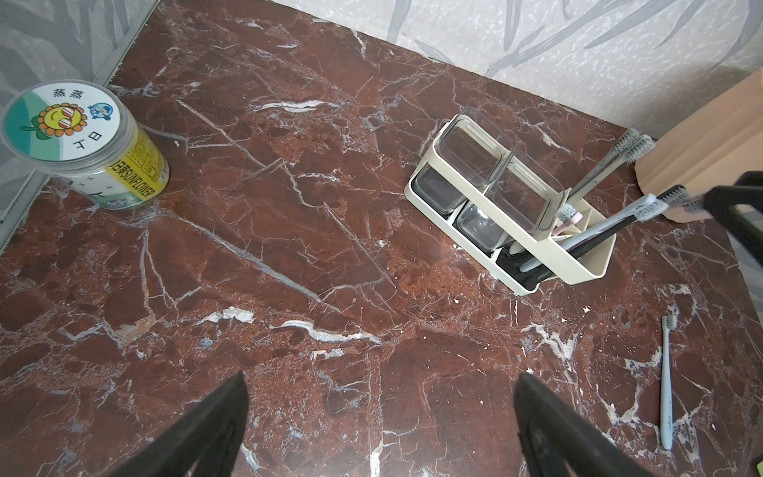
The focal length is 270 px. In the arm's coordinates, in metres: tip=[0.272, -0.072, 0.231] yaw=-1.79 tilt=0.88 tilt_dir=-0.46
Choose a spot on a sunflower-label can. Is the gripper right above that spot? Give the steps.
Sunflower-label can: pixel (78, 140)
Spot straight below the gripper: (325, 362)
Gap right in the image ~ -0.222 m
Gap up in the image ~ 0.165 m
Image right, in the arm's axes = (cos(yaw), sin(yaw)) = (cos(-1.79), sin(-1.79)) = (-0.217, -0.976)
Image up, in the arm's axes = (-sin(yaw), cos(yaw)) = (0.976, -0.217)
Move = gap right * image right + gap up * image up = -0.222 * (-0.217, -0.976) + 0.165 * (0.976, -0.217) = (0.209, 0.181) m
Goal = tip + move = (0.272, -0.072) + (0.209, 0.181) = (0.481, 0.109) m
Distance to move = sqrt(0.209**2 + 0.181**2) = 0.276 m
Lined up (within 0.02 m)? 0.276 >= 0.02, so no
